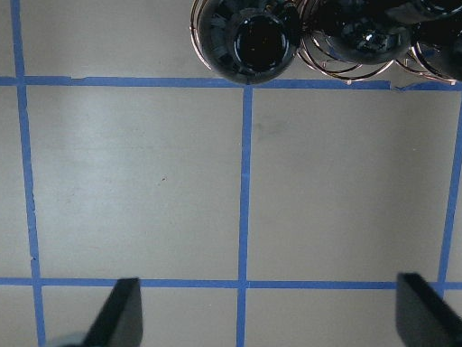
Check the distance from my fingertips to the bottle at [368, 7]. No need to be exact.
18cm

